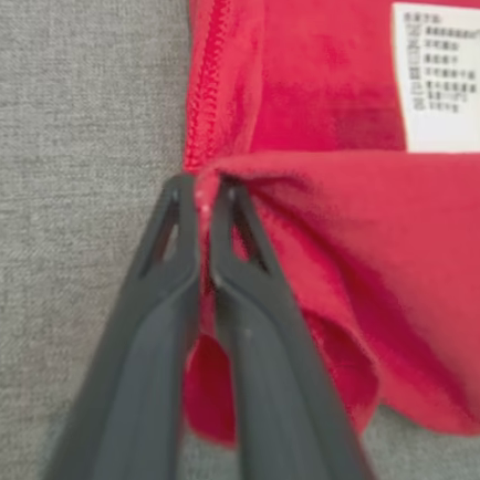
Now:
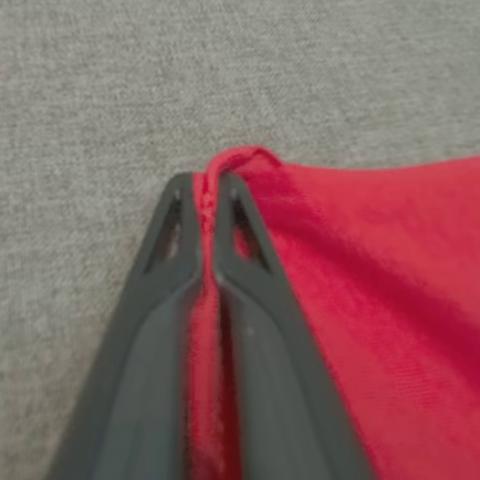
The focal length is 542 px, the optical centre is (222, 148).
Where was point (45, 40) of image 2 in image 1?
out of view
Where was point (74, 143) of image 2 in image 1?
out of view
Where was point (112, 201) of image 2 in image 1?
out of view
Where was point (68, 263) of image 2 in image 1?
out of view
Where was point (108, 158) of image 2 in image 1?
out of view
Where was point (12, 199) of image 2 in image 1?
out of view
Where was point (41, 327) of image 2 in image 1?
out of view
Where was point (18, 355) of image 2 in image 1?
out of view
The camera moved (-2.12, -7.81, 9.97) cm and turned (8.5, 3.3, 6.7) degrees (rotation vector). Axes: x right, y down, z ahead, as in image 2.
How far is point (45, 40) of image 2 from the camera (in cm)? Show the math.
Same point in image 1: out of view, so can't triangulate
Depth by eye ≈ 12.4 cm
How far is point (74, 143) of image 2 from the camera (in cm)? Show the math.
Same point in image 1: out of view, so can't triangulate
Depth by eye ≈ 10.7 cm
